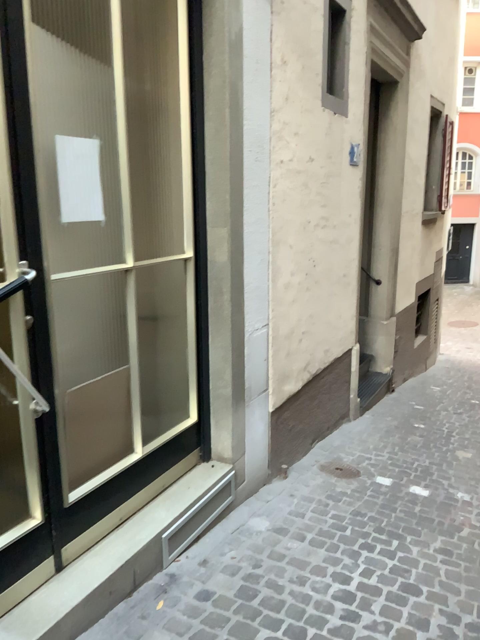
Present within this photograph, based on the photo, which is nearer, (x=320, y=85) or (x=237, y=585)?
(x=237, y=585)

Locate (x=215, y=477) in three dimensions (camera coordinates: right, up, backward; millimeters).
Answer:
(-124, -849, -2762)

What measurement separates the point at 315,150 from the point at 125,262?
5.86 ft

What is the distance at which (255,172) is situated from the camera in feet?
8.93

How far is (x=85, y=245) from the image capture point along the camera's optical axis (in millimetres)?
2219

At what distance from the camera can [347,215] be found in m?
4.22

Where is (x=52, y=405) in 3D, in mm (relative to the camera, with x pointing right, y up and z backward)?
(-666, -329, -1914)

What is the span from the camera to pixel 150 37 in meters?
2.56

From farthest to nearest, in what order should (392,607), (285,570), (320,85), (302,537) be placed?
(320,85), (302,537), (285,570), (392,607)

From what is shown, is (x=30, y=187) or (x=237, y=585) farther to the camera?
(x=237, y=585)

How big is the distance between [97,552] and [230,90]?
2119mm

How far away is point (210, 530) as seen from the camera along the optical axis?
264 cm

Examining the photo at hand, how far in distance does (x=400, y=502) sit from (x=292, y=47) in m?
2.67

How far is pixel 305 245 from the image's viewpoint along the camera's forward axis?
3391 millimetres

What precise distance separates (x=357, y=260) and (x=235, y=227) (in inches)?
81.6

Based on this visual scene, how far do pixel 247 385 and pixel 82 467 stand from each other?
102 cm

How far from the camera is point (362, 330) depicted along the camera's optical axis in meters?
4.70

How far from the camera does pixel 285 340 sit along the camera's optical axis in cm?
323

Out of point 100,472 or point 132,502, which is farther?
point 132,502

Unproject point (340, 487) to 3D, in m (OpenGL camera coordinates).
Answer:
(0.62, -1.08, -3.30)

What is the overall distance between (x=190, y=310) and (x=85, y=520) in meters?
1.07

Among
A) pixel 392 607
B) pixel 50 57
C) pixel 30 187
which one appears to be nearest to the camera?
pixel 30 187

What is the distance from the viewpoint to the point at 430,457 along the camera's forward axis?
13.0ft
